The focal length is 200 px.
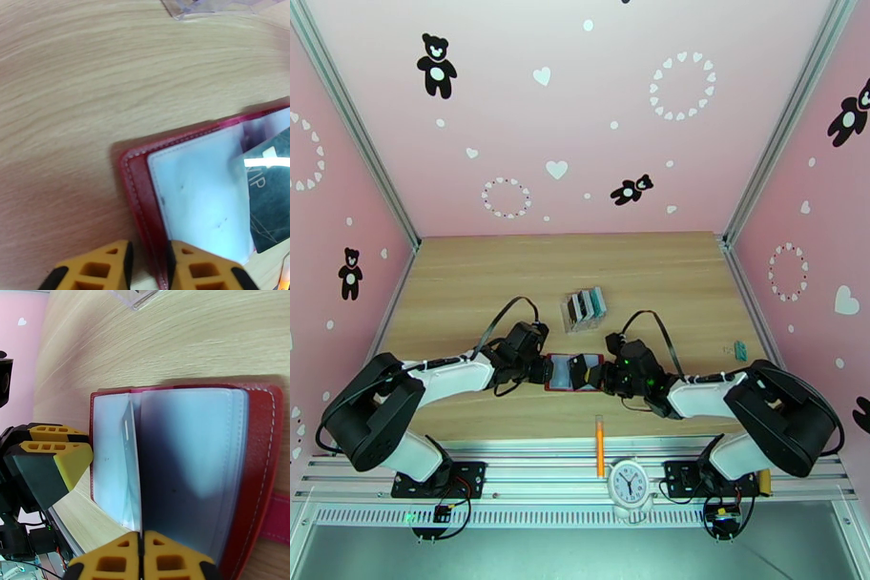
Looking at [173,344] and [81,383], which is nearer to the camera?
[173,344]

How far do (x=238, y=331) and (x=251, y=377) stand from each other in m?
0.023

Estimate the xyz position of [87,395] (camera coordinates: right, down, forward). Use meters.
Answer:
(-0.060, -0.041, 0.202)

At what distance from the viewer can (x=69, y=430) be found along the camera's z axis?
0.615 feet

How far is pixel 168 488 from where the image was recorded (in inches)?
3.86

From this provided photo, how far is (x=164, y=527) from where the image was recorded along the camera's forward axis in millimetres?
100

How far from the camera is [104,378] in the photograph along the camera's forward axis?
0.171m

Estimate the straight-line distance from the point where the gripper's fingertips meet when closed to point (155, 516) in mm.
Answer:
19

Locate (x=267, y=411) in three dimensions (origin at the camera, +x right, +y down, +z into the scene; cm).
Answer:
(4.5, -0.9, 6.3)

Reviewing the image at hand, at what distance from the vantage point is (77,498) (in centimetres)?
24.4

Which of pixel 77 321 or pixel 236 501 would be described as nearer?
pixel 236 501

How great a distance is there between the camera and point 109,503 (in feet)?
0.485

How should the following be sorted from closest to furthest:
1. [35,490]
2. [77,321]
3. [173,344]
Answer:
1. [173,344]
2. [35,490]
3. [77,321]

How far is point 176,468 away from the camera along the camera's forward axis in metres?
0.094

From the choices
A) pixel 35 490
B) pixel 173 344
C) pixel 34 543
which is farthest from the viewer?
pixel 34 543

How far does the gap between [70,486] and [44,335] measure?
0.488m

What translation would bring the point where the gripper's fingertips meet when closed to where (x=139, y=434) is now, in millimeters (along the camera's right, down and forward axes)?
(-3, -51, 27)

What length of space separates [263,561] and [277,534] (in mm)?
17

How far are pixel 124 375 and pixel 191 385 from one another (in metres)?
0.065

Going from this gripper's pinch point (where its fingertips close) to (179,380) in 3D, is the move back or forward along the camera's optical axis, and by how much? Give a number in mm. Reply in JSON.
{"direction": "forward", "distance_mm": 17}

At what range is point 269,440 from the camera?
0.208 feet

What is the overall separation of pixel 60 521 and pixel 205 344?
408 millimetres

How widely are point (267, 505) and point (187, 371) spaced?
0.077 m

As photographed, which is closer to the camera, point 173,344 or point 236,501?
point 236,501

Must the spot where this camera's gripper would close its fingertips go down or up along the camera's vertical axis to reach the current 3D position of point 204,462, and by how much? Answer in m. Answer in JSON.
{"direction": "up", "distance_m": 0.040}

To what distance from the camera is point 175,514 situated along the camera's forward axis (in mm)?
95

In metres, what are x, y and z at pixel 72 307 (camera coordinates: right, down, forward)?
(-0.116, -0.210, 0.259)
